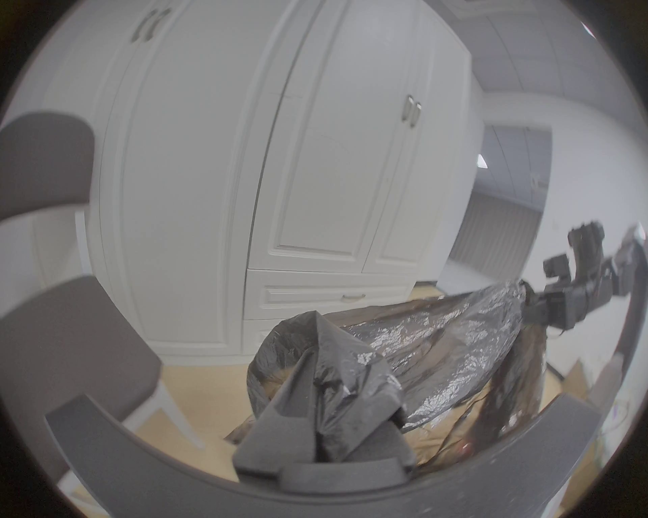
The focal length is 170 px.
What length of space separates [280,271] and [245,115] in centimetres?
40.7

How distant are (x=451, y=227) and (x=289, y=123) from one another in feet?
7.359

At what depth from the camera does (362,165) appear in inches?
18.13

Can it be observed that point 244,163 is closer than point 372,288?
Yes

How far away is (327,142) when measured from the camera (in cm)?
39.3

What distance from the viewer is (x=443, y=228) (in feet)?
5.759

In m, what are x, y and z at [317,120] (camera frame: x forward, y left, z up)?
(0.358, 0.014, 0.344)

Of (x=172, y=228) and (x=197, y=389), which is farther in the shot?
(x=197, y=389)

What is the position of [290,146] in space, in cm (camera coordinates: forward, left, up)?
(36.3, 7.9, 26.8)

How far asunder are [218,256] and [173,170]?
0.229 metres

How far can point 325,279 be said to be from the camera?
0.579 meters

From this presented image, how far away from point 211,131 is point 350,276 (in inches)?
23.07

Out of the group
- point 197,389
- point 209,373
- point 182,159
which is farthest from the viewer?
point 209,373

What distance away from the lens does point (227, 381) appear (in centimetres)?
51.5

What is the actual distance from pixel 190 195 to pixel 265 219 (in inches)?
7.23

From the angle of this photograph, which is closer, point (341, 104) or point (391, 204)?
point (341, 104)

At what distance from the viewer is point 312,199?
0.446 metres

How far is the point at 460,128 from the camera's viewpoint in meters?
0.548

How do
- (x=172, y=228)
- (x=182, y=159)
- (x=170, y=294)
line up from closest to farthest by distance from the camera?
(x=182, y=159) → (x=172, y=228) → (x=170, y=294)

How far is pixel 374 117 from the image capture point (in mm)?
405

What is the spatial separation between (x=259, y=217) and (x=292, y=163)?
0.501 feet

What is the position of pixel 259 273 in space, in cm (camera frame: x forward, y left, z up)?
(46.8, 17.9, -3.6)

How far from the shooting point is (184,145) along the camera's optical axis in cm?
26.3
